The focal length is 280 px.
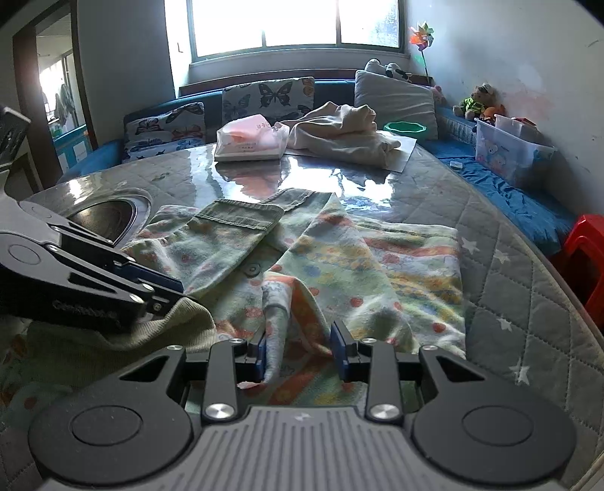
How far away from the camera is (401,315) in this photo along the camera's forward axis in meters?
0.16

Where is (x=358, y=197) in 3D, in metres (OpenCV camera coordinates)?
(0.068, -0.077, 0.329)

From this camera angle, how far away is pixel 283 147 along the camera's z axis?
0.45m

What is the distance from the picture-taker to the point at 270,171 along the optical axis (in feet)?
1.33

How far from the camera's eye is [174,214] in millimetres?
304

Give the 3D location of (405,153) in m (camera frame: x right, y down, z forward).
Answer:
(0.188, -0.194, 0.457)

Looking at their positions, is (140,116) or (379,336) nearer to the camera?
(379,336)

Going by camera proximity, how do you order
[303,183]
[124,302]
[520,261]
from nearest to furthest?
[124,302] → [520,261] → [303,183]

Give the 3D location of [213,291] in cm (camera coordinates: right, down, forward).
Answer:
(-6.7, 2.3, 20.5)

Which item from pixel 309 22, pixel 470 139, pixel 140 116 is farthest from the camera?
pixel 309 22

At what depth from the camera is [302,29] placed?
6.495 ft

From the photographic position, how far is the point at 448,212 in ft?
0.98

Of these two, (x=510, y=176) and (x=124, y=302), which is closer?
(x=124, y=302)

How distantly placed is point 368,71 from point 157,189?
190.7 centimetres

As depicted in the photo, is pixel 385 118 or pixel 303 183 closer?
pixel 303 183

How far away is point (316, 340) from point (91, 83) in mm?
2514

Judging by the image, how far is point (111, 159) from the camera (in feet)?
4.75

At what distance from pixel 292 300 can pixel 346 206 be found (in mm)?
189

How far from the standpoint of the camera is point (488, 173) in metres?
1.15

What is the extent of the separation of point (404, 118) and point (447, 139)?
1.057ft

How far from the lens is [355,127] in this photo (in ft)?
1.50

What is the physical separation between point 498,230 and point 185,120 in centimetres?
187.4

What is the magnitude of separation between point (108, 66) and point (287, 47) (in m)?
1.61
